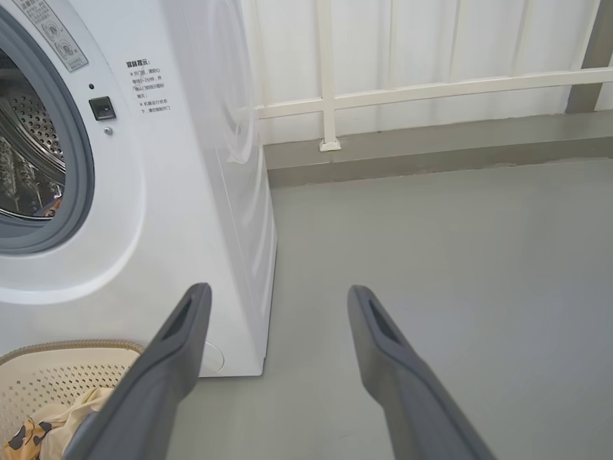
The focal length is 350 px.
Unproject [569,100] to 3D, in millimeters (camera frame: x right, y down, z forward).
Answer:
(808, -400, 1131)

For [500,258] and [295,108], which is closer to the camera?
[500,258]

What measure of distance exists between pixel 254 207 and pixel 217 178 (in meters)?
0.19

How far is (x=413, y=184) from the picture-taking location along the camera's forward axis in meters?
1.00

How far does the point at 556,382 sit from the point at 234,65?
0.62 metres

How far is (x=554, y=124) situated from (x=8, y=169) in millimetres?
1376

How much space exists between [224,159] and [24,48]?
0.22 m

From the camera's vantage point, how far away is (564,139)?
0.99 metres

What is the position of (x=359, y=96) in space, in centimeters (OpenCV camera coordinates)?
(15.2, -38.8, 102.9)

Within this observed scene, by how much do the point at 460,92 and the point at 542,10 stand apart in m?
0.27

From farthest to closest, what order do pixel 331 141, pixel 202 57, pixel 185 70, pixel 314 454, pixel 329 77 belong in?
pixel 331 141 → pixel 329 77 → pixel 314 454 → pixel 202 57 → pixel 185 70

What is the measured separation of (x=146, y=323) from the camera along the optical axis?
463 millimetres

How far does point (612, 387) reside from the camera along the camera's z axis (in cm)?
47.7

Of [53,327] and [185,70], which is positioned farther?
[53,327]

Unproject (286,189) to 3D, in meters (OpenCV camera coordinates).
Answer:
(-0.063, -0.127, 1.074)

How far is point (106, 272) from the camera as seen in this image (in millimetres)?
423

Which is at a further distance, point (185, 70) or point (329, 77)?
point (329, 77)

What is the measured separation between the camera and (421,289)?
667 millimetres

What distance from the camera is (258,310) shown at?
54.3cm

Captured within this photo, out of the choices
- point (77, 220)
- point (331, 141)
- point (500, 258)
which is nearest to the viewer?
point (77, 220)

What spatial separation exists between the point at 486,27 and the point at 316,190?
2.036 feet

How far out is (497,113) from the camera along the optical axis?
1.15m

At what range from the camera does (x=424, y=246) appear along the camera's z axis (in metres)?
0.77
